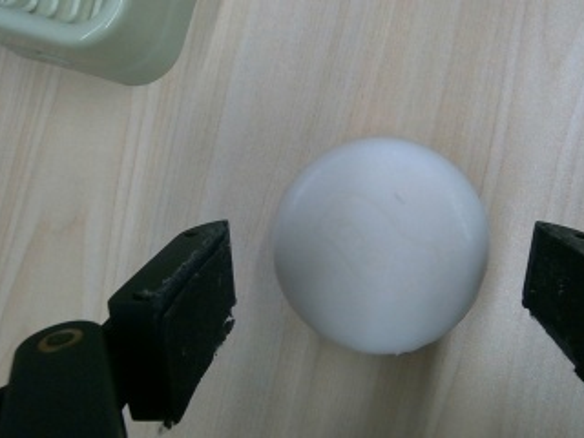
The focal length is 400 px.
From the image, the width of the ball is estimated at 0.06m.
